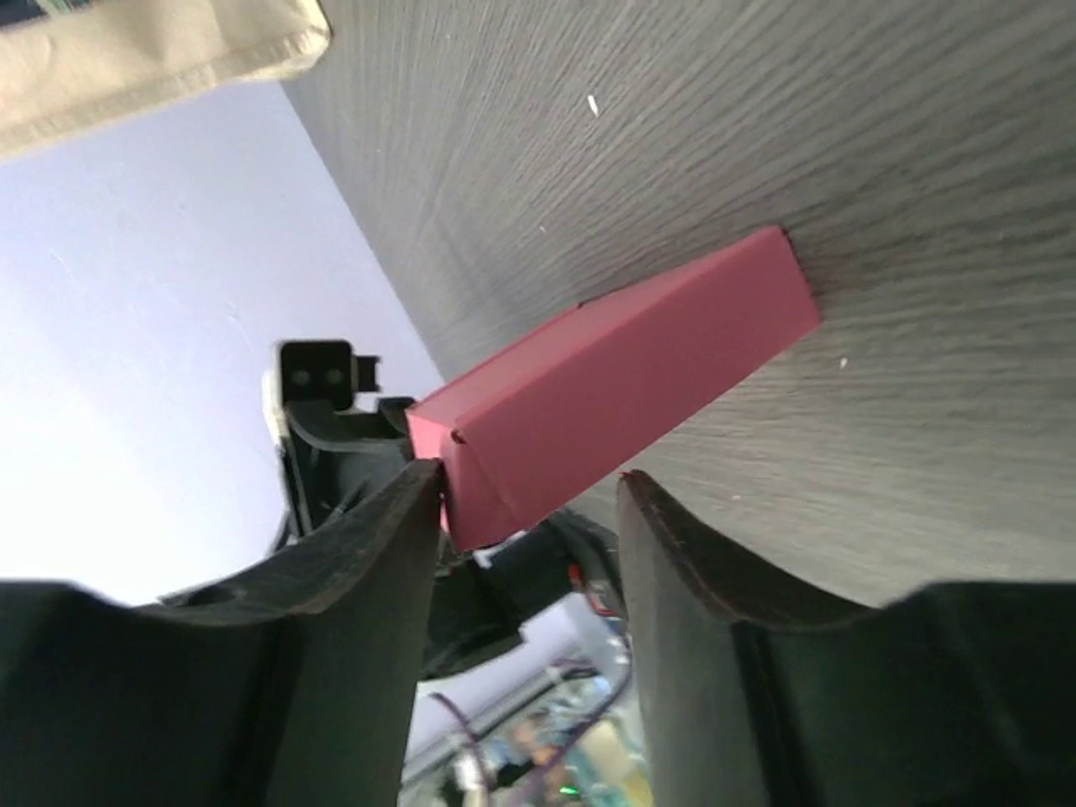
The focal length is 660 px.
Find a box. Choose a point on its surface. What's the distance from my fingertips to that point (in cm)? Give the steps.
Where the fingertips would meet: at (528, 482), depth ≈ 14.9 cm
Box: at (574, 399), depth ≈ 13.3 cm
Forward = object depth - fingertip depth = 13.3 - 14.9 = -1.6 cm
Right of the fingertips ≈ 1.0 cm
Down from the fingertips ≈ -1.9 cm
Distance = √(forward² + right² + down²) = √((-1.6)² + 1.0² + (-1.9)²) = 2.7 cm
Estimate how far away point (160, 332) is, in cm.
71.3
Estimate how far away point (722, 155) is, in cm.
14.3
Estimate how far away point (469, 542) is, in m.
0.134
